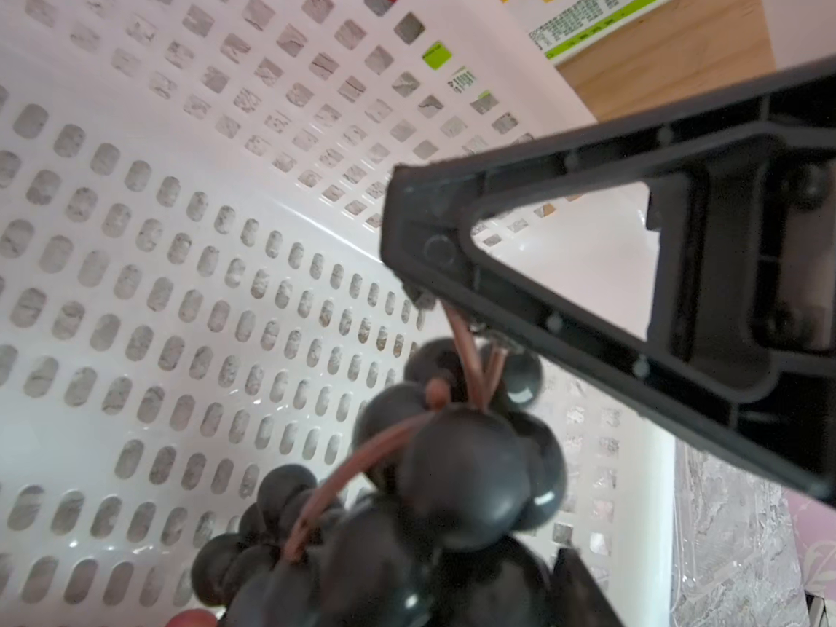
[request] Suppose a robot must pull the white perforated plastic basket at (105, 92), not push it, so it lines up with the image centre. Which side of the white perforated plastic basket at (105, 92) should the gripper hold, left or right?
(A) right
(B) left
[reply] A
[request] If the wrist turned the camera away from the white perforated plastic basket at (105, 92), would it be turning left or right?
(A) right
(B) left
[reply] A
